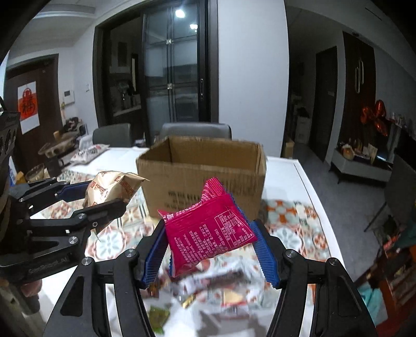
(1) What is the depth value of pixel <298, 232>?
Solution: 11.9 inches.
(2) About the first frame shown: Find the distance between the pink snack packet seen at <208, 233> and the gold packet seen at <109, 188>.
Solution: 3.9 inches.
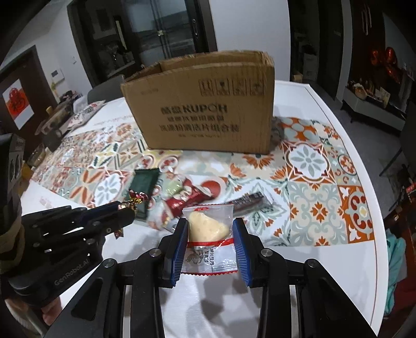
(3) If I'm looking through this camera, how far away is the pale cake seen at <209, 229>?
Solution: 4.5 inches.
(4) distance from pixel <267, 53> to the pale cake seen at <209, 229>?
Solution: 54.0 inches.
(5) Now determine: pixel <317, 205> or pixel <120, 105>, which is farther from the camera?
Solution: Pixel <120, 105>.
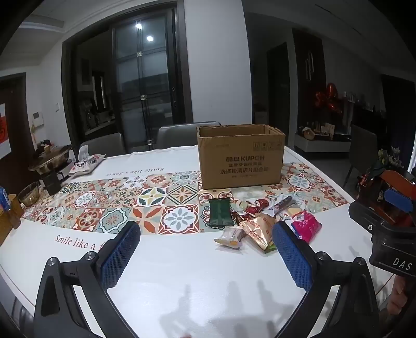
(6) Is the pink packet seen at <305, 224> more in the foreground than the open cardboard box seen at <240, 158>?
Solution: Yes.
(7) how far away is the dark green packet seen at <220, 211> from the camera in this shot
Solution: 13.8 inches.
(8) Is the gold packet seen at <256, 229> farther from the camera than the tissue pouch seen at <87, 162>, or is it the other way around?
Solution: The tissue pouch.
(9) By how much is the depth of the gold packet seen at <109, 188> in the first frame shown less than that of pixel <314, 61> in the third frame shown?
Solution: 59.8 inches.
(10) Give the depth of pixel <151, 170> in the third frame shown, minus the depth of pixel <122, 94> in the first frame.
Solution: -72.1 inches.
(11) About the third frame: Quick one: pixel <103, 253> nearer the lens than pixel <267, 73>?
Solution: Yes.
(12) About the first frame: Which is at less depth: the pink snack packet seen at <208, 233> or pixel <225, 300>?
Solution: The pink snack packet seen at <208, 233>.
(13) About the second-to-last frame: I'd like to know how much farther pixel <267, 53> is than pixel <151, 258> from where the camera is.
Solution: 33.0 inches.
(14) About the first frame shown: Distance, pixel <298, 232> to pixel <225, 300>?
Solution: 8.5 inches.
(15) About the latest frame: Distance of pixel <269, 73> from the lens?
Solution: 110.1 inches.
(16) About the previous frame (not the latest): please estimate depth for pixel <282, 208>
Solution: 7.7 inches.
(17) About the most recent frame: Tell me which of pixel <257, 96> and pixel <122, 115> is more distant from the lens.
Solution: Pixel <257, 96>.
